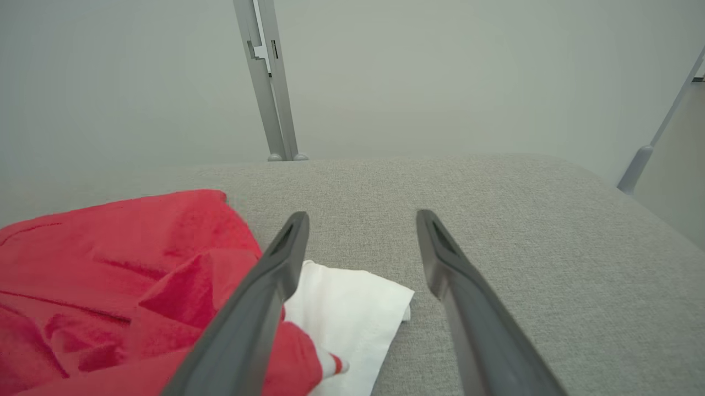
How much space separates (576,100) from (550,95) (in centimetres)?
7.1

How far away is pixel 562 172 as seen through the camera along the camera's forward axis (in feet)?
1.15

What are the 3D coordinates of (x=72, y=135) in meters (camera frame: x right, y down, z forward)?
(-0.731, -0.160, 0.680)

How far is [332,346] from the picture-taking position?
15.7cm

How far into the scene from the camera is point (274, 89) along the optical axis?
0.62m

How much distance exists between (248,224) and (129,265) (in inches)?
3.97

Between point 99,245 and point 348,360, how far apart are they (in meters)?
0.24

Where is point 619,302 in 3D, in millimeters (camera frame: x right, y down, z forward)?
(193, 77, 189)

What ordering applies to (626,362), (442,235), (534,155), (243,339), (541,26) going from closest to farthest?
(243,339) < (442,235) < (626,362) < (534,155) < (541,26)

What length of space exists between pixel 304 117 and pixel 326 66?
5.04 inches

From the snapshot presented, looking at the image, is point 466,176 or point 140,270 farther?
point 466,176

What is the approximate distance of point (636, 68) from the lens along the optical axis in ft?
1.91

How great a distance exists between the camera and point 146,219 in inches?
10.00

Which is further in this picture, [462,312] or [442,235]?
[442,235]

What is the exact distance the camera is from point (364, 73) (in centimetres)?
59.6

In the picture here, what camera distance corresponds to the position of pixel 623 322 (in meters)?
0.18

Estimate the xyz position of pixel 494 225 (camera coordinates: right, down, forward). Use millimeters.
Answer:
(139, 28, 265)

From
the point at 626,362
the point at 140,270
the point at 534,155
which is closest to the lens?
the point at 626,362

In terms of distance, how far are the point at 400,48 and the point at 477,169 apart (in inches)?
13.74

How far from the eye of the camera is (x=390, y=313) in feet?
0.55

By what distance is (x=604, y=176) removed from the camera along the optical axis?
0.74 metres

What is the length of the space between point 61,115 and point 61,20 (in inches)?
9.23

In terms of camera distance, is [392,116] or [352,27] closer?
[352,27]
